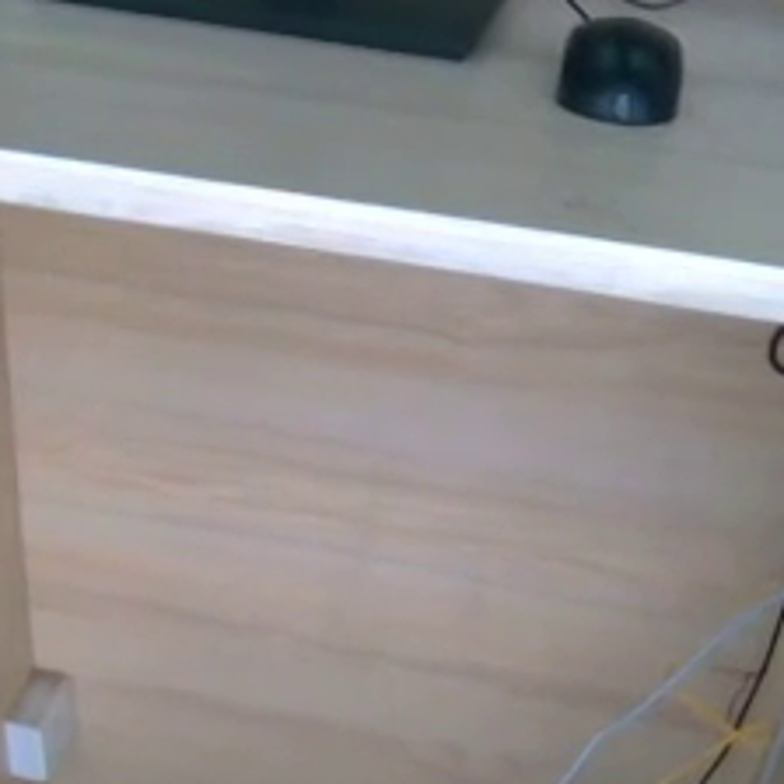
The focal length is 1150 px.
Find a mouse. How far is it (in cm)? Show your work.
Location: (621, 50)
Opposite edges: (561, 71), (680, 71)
Apparent span = 680 - 561 = 119 px
Actual span ≈ 4.8 cm
Depth = focal length * actual span / apparent span = 1150 * 4.8 / 119 = 46.4 cm
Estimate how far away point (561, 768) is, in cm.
113.9
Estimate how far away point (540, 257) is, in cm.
36.2
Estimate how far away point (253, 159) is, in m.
0.391
